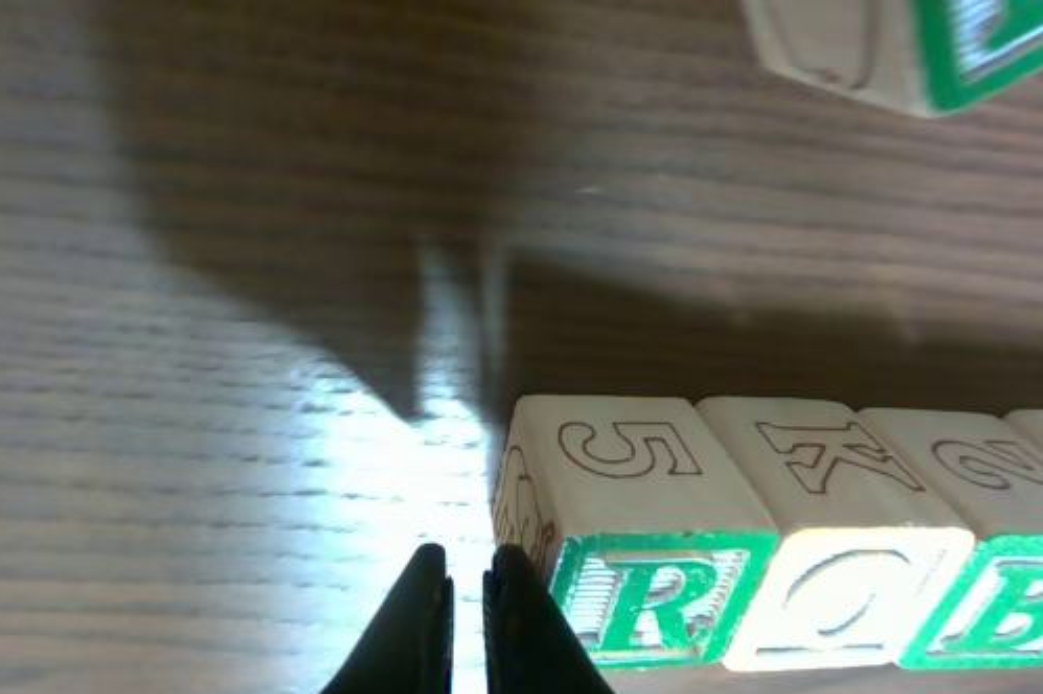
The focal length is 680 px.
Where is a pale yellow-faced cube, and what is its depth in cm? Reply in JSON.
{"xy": [878, 542], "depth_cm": 9.0}
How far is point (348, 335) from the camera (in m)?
0.099
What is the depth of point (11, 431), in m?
0.100
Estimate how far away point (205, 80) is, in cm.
8.0
